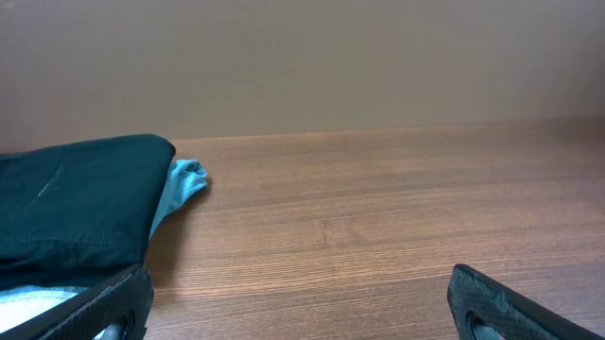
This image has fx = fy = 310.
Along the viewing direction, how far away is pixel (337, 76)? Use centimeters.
It's roughly 56.9 cm from the lens.
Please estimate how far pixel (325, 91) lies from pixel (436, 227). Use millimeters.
Straight line: 327 mm.
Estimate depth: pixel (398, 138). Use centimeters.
About 58.9 cm.
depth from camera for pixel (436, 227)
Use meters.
Depth: 0.369 m.
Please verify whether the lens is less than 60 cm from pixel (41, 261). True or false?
true
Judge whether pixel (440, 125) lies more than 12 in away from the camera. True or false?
true
